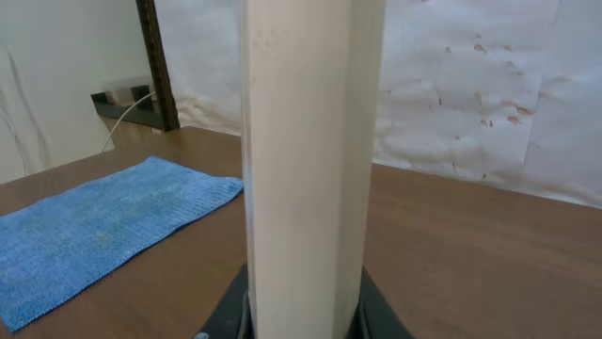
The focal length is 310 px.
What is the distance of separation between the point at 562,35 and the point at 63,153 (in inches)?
67.96

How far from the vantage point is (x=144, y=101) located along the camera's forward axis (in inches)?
47.23

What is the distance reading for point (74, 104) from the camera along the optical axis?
1.387 meters

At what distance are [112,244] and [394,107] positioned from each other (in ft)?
1.449

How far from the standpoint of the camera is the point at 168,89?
36.40 inches

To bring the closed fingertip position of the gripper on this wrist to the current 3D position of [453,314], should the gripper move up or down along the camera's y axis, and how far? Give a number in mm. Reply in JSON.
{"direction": "down", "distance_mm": 87}

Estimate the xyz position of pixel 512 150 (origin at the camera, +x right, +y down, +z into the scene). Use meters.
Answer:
(0.280, -0.028, 0.402)

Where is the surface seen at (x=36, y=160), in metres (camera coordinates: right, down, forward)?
(-1.139, -0.048, 1.326)

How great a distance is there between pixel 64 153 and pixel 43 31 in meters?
0.513

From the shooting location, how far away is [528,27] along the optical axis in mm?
352

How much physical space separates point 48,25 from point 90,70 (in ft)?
0.688

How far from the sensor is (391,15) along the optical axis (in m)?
0.443

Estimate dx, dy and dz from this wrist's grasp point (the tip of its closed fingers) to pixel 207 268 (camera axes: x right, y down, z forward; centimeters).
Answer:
(-9.9, 7.5, 23.4)

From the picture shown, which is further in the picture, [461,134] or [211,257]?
[461,134]

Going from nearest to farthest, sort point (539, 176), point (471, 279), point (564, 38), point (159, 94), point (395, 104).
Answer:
1. point (471, 279)
2. point (564, 38)
3. point (539, 176)
4. point (395, 104)
5. point (159, 94)

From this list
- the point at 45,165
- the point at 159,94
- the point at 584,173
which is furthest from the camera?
the point at 45,165

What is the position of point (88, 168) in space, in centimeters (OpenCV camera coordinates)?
(-45.3, -0.8, 66.1)

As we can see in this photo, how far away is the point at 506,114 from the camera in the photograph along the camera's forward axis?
0.392m

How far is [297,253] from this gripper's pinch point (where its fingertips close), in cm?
4.2

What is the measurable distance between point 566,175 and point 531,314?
8.68 inches

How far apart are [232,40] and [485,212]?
1.909ft

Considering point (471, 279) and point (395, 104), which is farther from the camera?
point (395, 104)

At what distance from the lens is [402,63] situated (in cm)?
45.5

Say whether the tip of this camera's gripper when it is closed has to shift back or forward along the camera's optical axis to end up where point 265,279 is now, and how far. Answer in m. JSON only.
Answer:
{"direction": "back", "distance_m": 0.037}

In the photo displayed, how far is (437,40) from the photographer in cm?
41.5

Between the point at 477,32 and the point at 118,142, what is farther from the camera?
the point at 118,142

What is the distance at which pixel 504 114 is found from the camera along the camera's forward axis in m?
0.394
